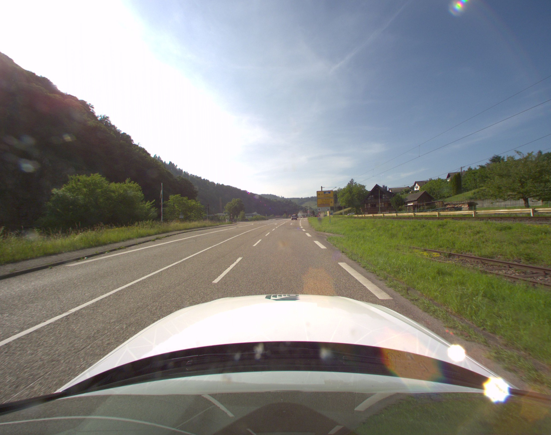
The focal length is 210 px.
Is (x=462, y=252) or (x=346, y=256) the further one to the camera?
(x=462, y=252)

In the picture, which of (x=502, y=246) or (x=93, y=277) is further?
(x=502, y=246)

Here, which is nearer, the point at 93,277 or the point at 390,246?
the point at 93,277

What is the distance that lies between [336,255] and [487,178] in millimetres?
27011

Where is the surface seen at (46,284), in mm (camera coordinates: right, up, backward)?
(-5042, -1456, -4459)

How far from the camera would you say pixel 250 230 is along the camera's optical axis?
19798mm

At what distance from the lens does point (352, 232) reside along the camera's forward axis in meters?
15.2

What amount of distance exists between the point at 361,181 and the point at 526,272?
78257 millimetres

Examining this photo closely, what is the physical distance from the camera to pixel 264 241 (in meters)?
11.8

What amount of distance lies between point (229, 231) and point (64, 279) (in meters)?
14.4

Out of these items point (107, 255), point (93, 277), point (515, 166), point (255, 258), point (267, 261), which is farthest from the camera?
point (515, 166)

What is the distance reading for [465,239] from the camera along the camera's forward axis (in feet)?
28.5

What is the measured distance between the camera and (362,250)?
7442 millimetres

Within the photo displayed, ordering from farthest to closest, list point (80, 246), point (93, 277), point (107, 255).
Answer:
point (80, 246), point (107, 255), point (93, 277)

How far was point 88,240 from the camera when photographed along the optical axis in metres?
9.96

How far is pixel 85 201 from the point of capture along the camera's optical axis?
72.9ft

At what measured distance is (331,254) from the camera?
7788 millimetres

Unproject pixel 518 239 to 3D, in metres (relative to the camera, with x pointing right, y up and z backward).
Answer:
(8.40, -0.79, -7.25)

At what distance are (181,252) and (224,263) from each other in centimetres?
304

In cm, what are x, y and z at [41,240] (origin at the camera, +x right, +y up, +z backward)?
(-921, -91, -797)

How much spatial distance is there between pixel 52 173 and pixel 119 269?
8617 cm

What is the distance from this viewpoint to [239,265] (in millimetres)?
6311

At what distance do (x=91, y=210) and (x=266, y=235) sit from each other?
67.8ft
